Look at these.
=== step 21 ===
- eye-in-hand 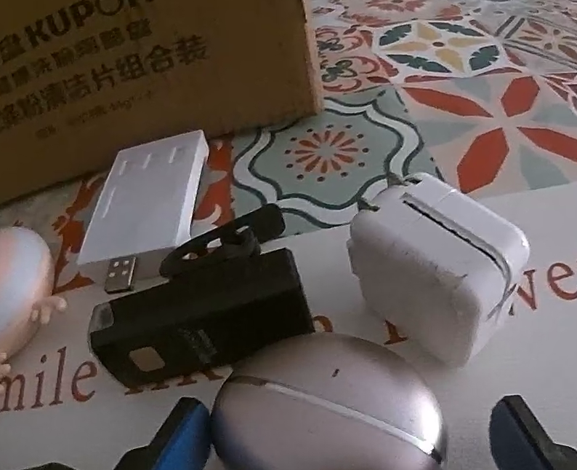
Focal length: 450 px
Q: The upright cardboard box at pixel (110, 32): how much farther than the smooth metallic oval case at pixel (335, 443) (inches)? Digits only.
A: 3.2
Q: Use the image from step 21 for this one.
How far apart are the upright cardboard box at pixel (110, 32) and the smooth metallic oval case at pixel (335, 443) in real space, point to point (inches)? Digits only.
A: 7.2
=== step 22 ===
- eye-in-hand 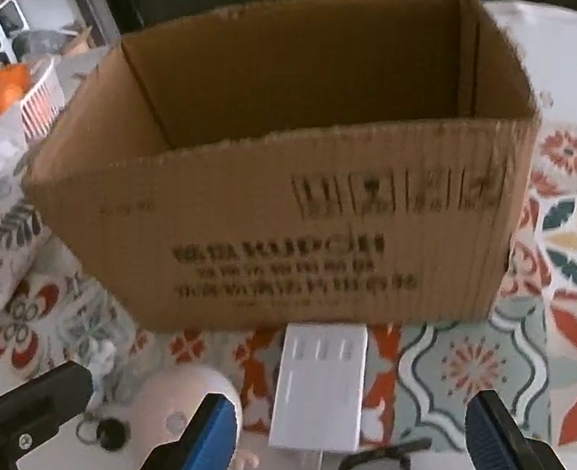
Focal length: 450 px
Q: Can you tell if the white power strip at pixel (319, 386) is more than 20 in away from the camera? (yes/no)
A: no
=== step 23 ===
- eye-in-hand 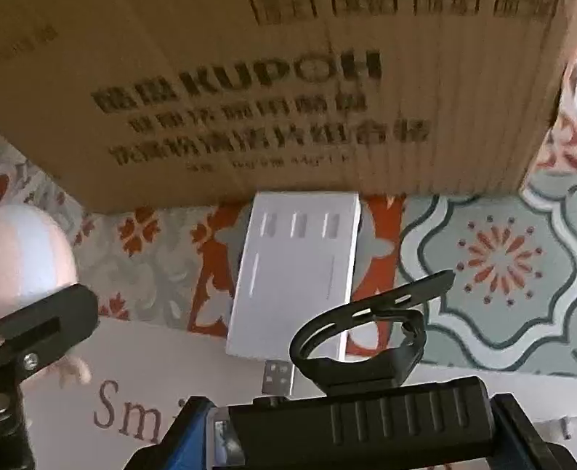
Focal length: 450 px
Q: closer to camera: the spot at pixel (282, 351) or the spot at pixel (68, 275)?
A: spot at pixel (68, 275)
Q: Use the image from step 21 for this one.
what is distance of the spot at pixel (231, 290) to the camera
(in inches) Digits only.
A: 5.2
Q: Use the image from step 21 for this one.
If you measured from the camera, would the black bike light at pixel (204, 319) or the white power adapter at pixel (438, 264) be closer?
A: white power adapter
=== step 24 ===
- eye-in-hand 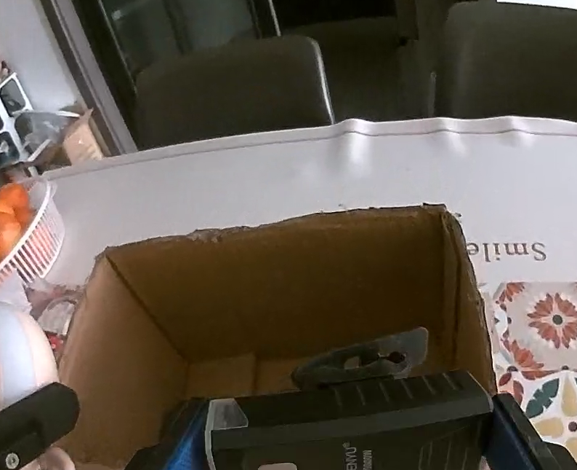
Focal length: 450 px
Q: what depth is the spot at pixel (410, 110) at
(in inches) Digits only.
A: 67.4
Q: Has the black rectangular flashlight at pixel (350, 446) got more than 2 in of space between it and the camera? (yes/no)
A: yes
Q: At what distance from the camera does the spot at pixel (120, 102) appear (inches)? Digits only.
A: 70.7
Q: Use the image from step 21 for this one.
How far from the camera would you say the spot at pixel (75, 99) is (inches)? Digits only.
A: 7.8
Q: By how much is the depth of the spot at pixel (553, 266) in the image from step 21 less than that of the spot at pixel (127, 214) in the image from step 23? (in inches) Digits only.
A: 4.0
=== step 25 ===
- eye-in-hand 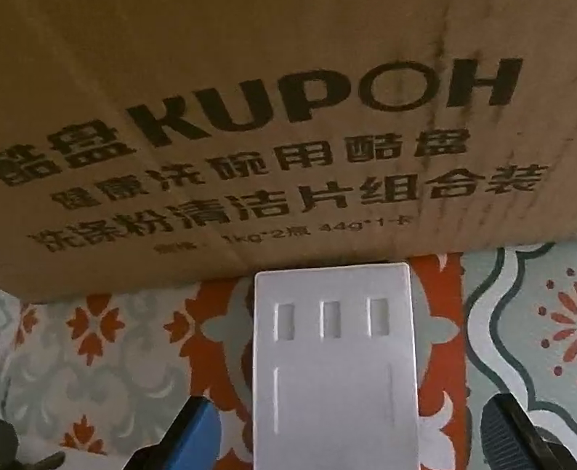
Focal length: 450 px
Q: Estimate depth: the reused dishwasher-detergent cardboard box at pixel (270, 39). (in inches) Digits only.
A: 2.3
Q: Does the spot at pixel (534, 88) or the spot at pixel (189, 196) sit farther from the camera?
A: spot at pixel (189, 196)
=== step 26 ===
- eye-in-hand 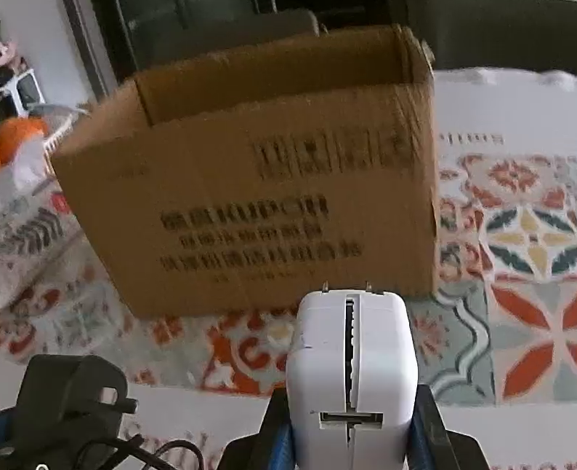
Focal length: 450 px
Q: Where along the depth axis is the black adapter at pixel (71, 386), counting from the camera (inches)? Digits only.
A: 5.7
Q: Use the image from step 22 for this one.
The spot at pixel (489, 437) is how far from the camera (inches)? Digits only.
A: 3.3
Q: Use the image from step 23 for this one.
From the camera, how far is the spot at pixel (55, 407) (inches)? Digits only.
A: 8.1
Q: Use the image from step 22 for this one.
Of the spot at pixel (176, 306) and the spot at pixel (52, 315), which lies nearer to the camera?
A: spot at pixel (176, 306)
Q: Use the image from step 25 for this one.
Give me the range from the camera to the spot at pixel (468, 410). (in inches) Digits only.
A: 4.9
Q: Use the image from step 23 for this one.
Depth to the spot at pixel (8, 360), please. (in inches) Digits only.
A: 3.8
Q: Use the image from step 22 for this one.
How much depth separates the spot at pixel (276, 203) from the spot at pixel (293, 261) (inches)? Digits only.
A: 1.3
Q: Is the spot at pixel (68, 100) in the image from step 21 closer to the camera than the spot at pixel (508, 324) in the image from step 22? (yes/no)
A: yes
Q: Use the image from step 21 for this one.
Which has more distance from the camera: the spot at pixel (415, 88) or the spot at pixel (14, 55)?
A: spot at pixel (415, 88)
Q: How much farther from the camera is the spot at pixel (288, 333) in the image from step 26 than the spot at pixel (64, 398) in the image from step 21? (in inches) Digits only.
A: 5.9
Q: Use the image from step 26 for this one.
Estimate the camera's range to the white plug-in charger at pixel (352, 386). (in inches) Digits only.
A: 3.7
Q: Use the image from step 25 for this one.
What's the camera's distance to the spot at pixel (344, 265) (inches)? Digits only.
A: 5.6
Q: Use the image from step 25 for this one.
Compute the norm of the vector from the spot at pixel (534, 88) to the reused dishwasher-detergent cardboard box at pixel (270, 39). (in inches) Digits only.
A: 1.7
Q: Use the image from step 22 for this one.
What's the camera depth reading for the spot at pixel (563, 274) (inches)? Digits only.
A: 10.0
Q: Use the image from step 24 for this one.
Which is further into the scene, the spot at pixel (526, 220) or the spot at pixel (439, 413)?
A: spot at pixel (526, 220)
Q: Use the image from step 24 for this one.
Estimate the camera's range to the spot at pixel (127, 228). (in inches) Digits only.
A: 23.2
